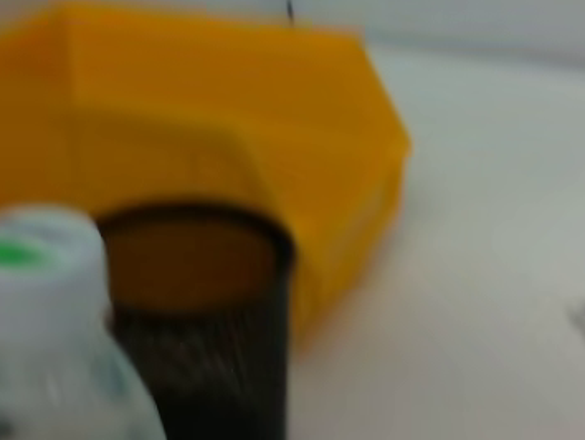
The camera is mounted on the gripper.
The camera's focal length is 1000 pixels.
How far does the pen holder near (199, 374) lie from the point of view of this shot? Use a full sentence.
The estimated depth of the pen holder near (199, 374) from the camera is 13.1 inches.
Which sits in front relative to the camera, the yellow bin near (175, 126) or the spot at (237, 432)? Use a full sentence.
In the comparison between the yellow bin near (175, 126) and the spot at (237, 432), the closer to the camera is the spot at (237, 432).
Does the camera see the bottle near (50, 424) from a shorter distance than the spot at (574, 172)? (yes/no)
yes
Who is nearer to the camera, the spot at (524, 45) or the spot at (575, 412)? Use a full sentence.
Of the spot at (524, 45) and the spot at (575, 412), the shallower in depth is the spot at (575, 412).
